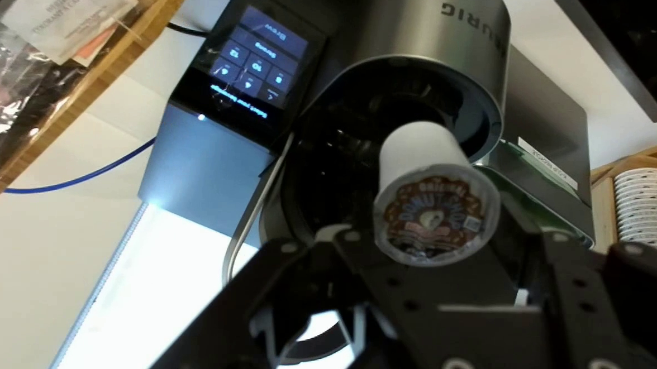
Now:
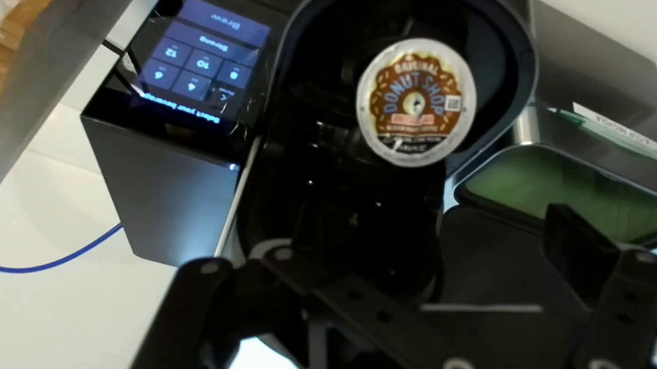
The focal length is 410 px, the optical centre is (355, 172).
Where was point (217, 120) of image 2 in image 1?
[264, 115]
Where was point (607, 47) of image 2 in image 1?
[553, 93]
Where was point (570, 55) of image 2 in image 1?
[524, 96]
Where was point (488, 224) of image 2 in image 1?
hidden
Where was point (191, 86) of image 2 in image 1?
[247, 84]
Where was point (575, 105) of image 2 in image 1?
[520, 139]
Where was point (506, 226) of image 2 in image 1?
hidden
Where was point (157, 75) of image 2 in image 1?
[224, 71]
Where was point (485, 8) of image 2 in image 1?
[479, 93]
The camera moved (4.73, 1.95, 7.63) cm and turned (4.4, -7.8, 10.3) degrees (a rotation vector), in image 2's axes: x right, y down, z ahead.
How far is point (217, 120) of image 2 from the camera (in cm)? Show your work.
Match in image 1: (264, 115)
Lens distortion: small
With the camera's turn undone = (264, 115) rotated by (-4.4, 7.8, -10.3) degrees = (316, 159)
Shift in x = 316 − 217 = 99 px
Pixels from centre = 316 − 355 = -39 px
Depth = (focal length × move right − pixels from centre × move ahead) ÷ shift = (410 × 4.73 − (-39) × 7.63) ÷ 99 = (1939.3 − (-297.57)) ÷ 99 = 2236.87 ÷ 99 = 22.6 cm
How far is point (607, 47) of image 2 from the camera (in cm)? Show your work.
Match in image 1: (553, 93)
Lens distortion: small
With the camera's turn undone = (553, 93) rotated by (-4.4, 7.8, -10.3) degrees = (607, 79)
Shift in y = 79 − 47 = 32 px
Pixels from centre = 79 − 172 = -93 px
Depth = (focal length × move down − pixels from centre × move ahead) ÷ shift = (410 × 1.95 − (-93) × 7.63) ÷ 32 = (799.5 − (-709.59)) ÷ 32 = 1509.09 ÷ 32 = 47.2 cm
